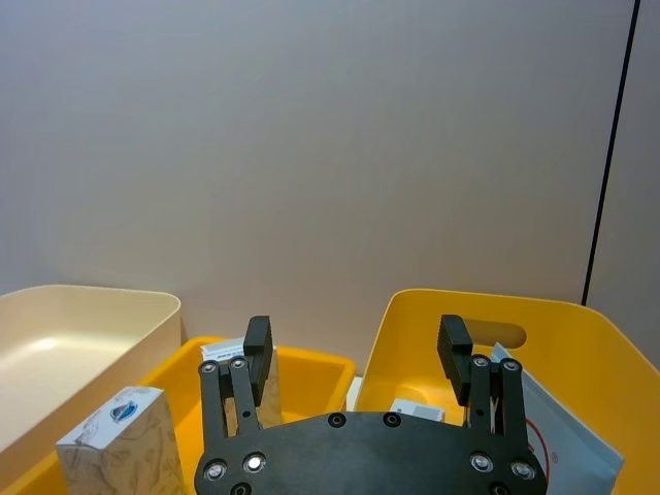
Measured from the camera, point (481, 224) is 0.408 metres away.
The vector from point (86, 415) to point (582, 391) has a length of 0.451 metres.
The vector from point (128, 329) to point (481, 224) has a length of 0.460 metres.
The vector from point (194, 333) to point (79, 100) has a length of 0.318 metres.
